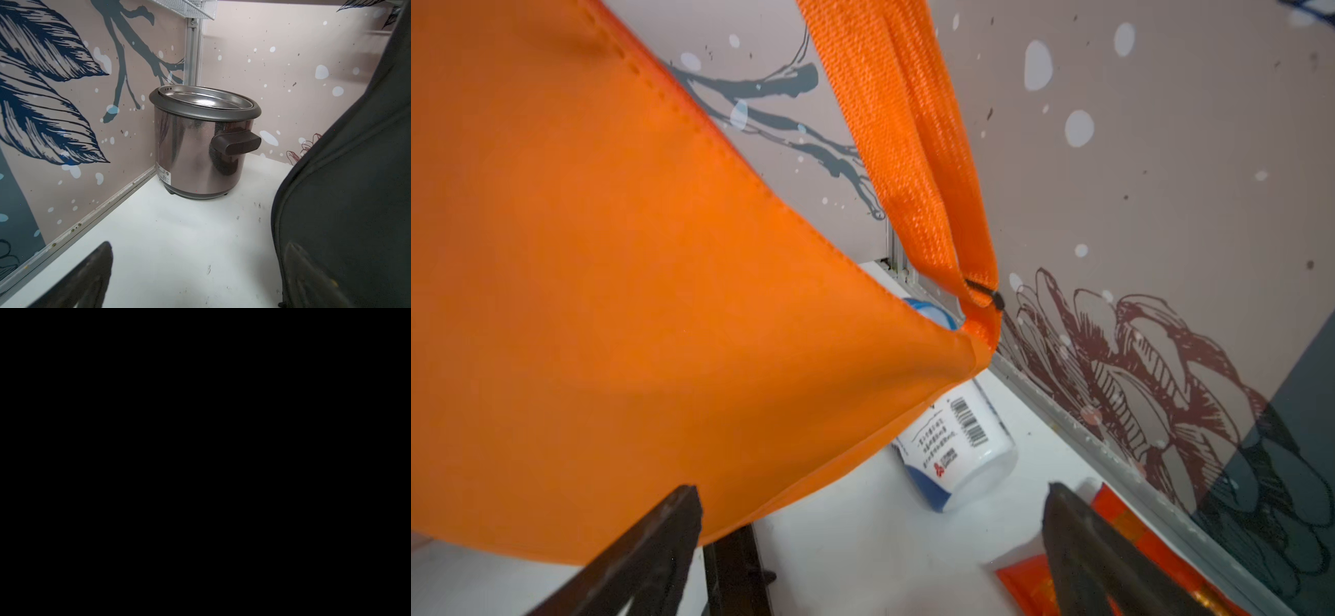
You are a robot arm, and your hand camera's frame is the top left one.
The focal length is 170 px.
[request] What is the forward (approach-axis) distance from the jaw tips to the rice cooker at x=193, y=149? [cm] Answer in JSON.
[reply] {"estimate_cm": 18.1}
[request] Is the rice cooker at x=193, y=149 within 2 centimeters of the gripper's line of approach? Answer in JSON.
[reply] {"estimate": false}
